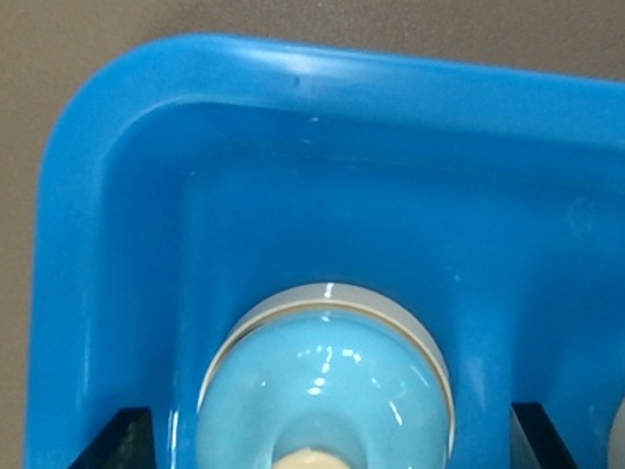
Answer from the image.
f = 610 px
gripper tip distance to the pale blue bell @ [324, 418] = 4.6cm.
